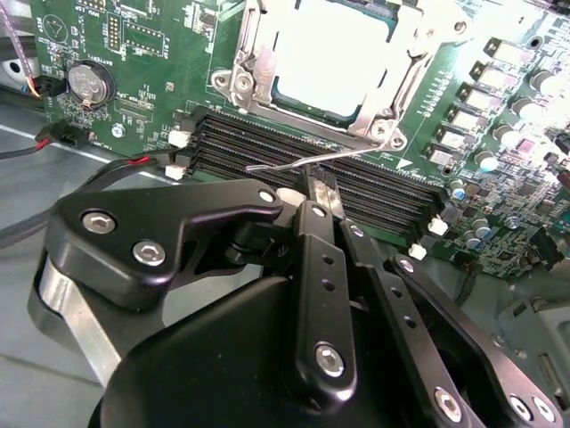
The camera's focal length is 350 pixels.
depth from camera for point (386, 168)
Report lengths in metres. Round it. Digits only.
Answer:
0.19
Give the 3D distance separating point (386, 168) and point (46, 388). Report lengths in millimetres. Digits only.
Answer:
173
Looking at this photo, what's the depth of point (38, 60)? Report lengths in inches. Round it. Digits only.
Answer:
7
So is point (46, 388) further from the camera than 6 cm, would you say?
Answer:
yes
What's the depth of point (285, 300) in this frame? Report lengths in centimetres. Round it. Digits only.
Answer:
8
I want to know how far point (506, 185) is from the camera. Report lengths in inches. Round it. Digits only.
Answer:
7
